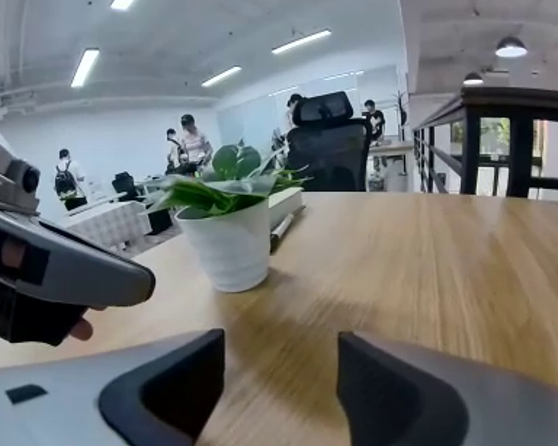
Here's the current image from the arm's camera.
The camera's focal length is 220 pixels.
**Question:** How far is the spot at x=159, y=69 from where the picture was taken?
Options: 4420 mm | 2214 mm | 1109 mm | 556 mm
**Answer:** 4420 mm

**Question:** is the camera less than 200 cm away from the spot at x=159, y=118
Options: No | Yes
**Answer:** No

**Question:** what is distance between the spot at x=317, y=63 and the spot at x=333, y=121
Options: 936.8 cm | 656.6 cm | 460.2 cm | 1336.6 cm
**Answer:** 460.2 cm

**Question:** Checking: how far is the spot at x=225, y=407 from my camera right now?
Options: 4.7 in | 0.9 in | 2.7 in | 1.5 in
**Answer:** 4.7 in

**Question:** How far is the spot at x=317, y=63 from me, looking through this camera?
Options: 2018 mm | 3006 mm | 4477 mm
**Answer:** 4477 mm

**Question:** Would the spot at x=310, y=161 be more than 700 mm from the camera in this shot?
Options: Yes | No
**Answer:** Yes

